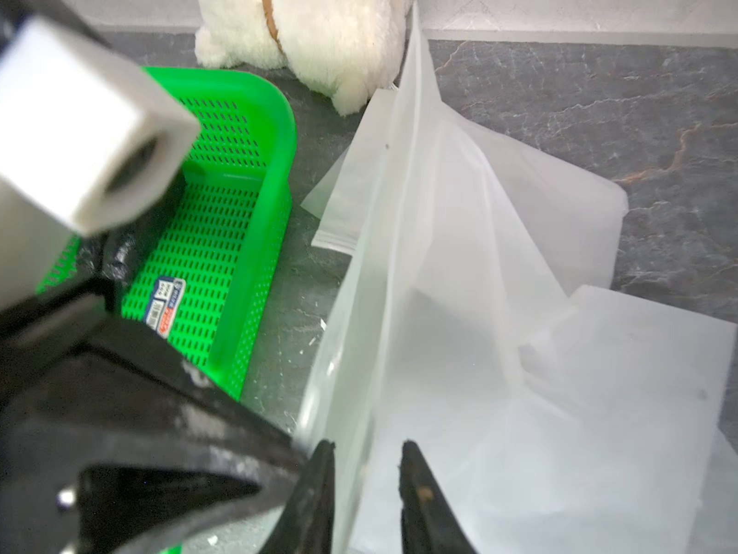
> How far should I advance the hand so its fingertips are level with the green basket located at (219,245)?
22.5 cm from the fingertips.
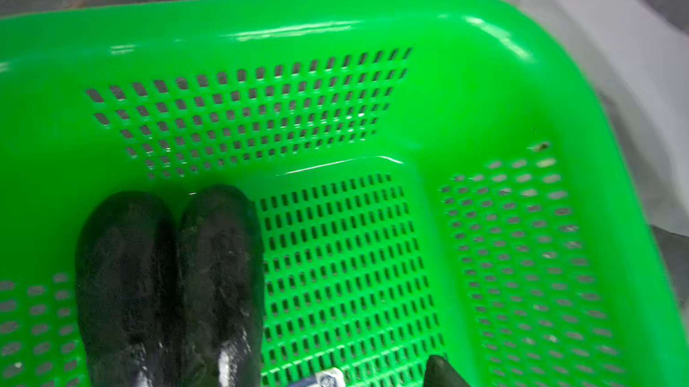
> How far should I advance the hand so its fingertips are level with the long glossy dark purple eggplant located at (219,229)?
6.0 cm from the fingertips.
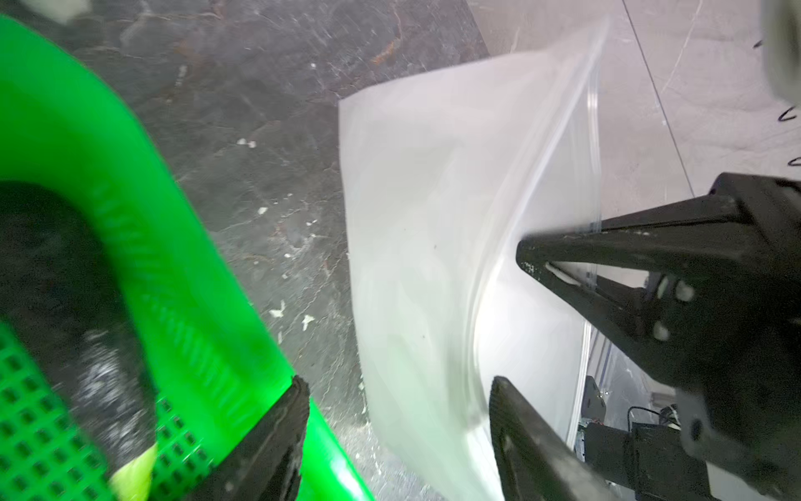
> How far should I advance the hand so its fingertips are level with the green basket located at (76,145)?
5.2 cm from the fingertips.
